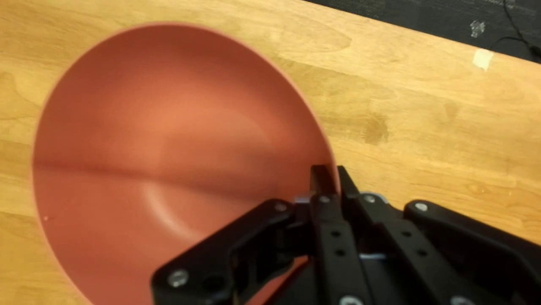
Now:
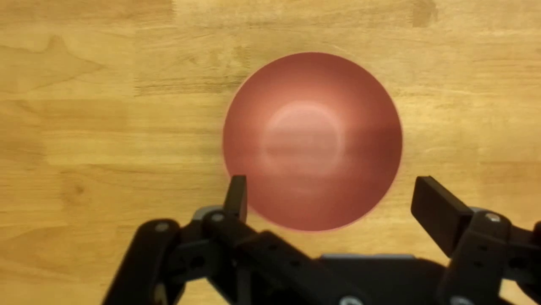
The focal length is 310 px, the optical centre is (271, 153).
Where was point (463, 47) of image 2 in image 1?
[405, 169]
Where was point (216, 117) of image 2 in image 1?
hidden
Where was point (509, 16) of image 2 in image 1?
[445, 151]
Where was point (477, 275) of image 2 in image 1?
on the gripper
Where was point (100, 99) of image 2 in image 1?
hidden
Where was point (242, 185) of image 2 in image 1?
on the gripper
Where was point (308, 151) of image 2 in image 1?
hidden
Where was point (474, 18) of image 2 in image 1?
[417, 147]
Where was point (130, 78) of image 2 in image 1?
hidden
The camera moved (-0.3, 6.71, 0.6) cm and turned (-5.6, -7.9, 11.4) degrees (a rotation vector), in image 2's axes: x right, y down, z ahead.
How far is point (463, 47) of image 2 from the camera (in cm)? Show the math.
Same point in image 1: (405, 169)
Lens distortion: small
Corrected for the turn = (405, 169) rotated by (5.6, 7.9, -11.4) degrees = (457, 105)
Parallax in y = 105 − 47 = 58 px
Pixels from centre = 105 − 153 = -48 px
Depth = (focal length × move down − pixels from centre × move ahead) / parallax = (310 × 6.71 − (-48) × 0.6) / 58 = (2080.1 − (-28.8)) / 58 = 2108.9 / 58 = 36.4 cm
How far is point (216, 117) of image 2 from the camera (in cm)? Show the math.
Same point in image 1: hidden, so can't triangulate
Depth ≈ 36.9 cm
